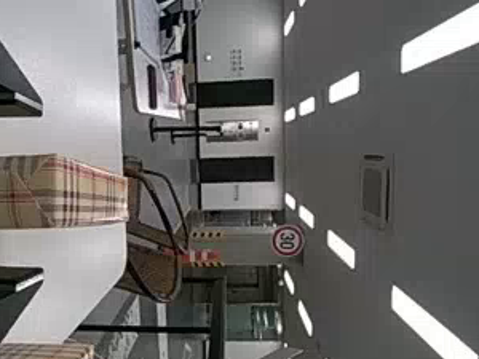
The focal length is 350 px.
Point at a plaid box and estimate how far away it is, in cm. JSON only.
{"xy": [31, 192], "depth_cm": 13.4}
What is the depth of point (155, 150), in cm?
532.3
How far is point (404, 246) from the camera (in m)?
3.405
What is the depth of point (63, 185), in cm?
14.1
